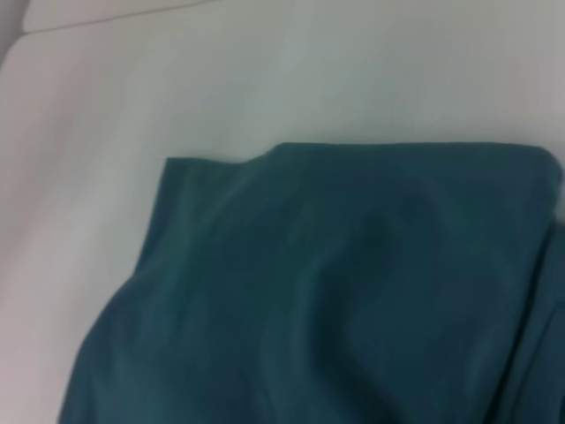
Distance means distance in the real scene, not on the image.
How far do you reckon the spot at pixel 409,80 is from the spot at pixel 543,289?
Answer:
14.7 cm.
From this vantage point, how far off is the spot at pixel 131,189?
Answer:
41.8 cm.
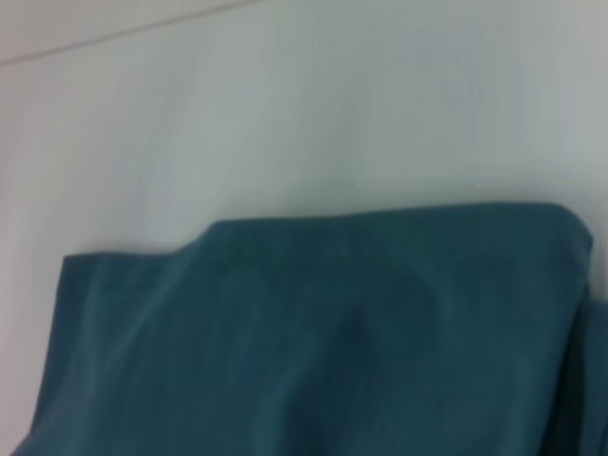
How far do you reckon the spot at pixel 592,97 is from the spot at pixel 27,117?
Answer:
34.4 cm.
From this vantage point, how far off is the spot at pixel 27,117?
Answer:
45.6 cm.
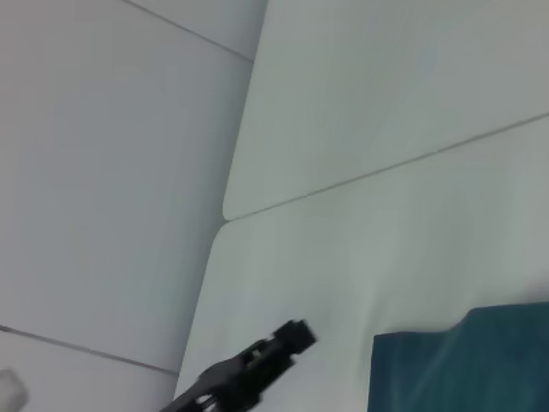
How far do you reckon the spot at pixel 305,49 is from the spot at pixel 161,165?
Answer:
20.8 cm.
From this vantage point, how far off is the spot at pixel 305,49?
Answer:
86.8 cm.
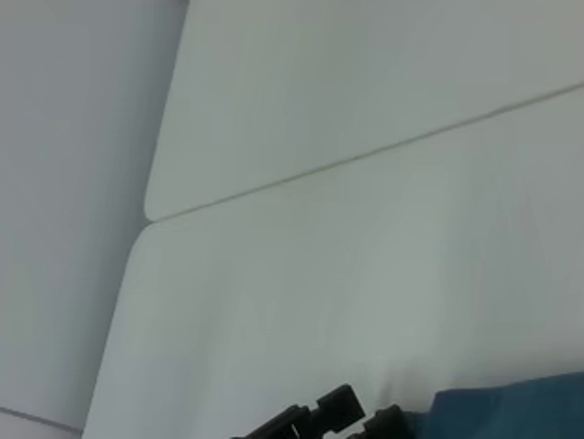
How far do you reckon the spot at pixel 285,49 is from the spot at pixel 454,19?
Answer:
18.3 cm.
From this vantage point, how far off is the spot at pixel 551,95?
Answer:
54.7 cm.
